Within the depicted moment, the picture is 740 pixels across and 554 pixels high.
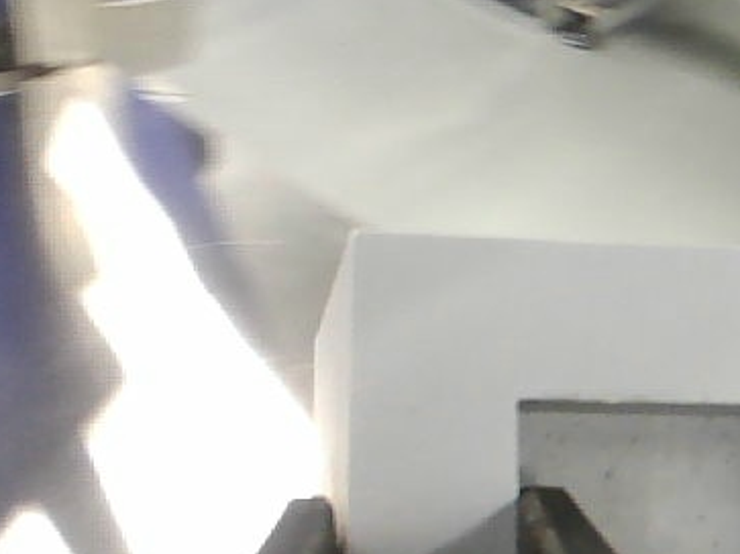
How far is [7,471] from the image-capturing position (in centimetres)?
46.6

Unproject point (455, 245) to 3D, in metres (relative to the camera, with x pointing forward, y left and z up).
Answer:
(0.125, -0.011, 0.004)

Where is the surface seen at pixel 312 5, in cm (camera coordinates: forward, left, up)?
(268.9, 14.8, 71.4)

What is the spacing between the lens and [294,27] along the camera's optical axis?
2585 mm

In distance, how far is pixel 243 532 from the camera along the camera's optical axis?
0.45 meters

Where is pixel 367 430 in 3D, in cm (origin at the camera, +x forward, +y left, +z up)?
(11.9, 0.0, -1.8)

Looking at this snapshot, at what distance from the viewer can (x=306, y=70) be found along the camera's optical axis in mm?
2418

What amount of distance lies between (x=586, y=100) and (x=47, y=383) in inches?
81.72

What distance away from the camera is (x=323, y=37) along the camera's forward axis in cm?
255.7

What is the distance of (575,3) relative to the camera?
2593 millimetres

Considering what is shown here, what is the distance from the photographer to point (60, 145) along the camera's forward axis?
0.67m

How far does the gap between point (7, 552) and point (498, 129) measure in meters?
1.96

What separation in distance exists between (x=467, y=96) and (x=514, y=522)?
2.32 m

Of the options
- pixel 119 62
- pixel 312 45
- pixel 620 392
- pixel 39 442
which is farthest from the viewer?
pixel 312 45

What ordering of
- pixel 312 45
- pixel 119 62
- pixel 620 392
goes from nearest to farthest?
pixel 620 392 < pixel 119 62 < pixel 312 45

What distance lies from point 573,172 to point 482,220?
0.31 m

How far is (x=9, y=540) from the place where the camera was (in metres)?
0.44

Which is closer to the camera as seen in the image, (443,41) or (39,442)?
(39,442)

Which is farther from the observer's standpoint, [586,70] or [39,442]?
[586,70]

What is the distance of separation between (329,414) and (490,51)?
2523mm

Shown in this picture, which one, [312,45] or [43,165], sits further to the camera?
[312,45]

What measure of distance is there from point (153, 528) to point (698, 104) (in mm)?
2249

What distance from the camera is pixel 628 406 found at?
125mm
